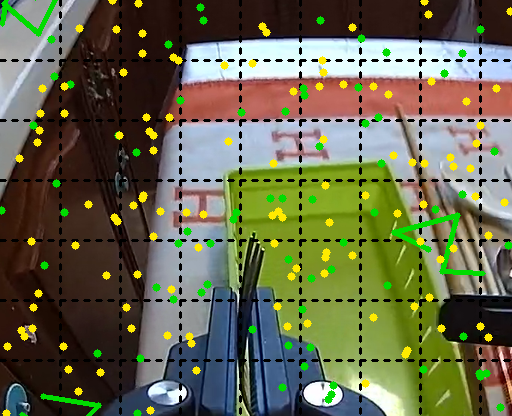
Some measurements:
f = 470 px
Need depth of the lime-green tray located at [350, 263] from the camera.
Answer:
Roughly 321 millimeters
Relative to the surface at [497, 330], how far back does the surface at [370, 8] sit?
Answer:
Roughly 810 millimeters
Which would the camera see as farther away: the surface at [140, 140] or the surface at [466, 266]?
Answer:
The surface at [140, 140]
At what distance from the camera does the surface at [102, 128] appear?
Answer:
Roughly 614 millimeters
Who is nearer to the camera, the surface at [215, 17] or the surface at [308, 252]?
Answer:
The surface at [308, 252]
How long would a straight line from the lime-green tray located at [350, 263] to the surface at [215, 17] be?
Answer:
Roughly 786 millimeters
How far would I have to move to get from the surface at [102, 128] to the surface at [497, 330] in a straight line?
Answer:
Roughly 576 millimeters
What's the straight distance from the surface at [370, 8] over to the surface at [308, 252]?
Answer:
Roughly 824 millimeters
